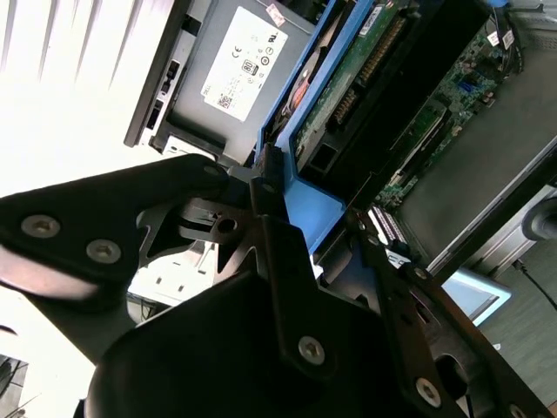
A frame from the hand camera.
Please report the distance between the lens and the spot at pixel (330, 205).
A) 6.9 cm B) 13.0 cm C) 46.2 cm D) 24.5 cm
B

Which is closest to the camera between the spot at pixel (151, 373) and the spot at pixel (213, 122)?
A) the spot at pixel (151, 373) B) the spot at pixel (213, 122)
A

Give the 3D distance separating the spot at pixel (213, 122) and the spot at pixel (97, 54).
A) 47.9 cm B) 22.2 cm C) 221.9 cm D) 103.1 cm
B

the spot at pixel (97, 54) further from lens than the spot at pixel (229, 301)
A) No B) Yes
B

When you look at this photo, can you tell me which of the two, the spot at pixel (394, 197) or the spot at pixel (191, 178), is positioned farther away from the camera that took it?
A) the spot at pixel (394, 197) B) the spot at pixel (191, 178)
A

